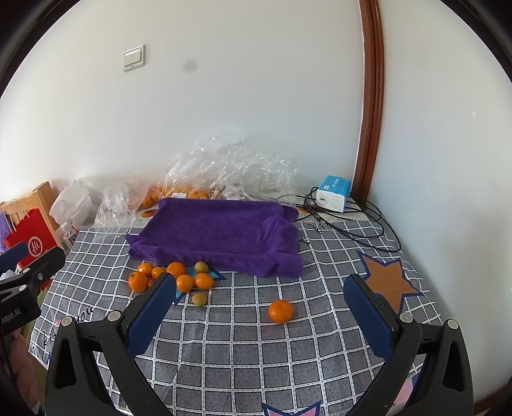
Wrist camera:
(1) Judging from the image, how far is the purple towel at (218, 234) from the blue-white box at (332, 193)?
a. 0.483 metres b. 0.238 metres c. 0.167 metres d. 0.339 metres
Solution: d. 0.339 metres
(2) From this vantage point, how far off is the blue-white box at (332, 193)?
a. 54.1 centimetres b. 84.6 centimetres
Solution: a. 54.1 centimetres
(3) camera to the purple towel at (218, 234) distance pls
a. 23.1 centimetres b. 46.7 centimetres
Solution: b. 46.7 centimetres
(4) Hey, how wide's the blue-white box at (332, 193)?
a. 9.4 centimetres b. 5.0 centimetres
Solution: a. 9.4 centimetres
